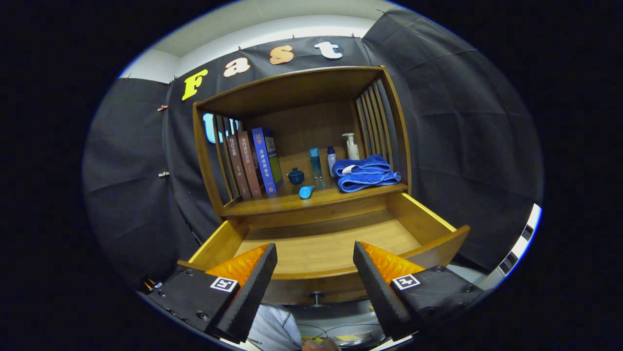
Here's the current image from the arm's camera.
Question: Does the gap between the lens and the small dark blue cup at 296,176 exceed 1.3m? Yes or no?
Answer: no

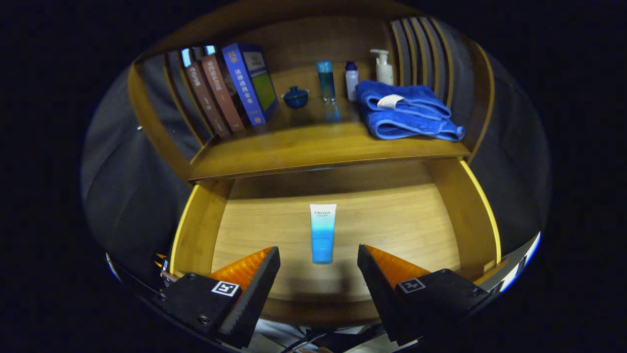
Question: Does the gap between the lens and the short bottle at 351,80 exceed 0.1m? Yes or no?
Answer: yes

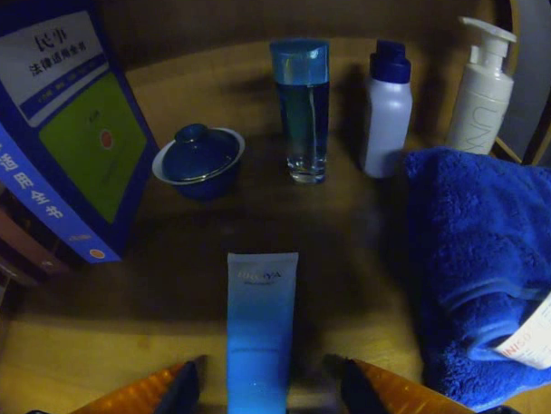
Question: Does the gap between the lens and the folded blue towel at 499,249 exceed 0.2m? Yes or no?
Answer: no

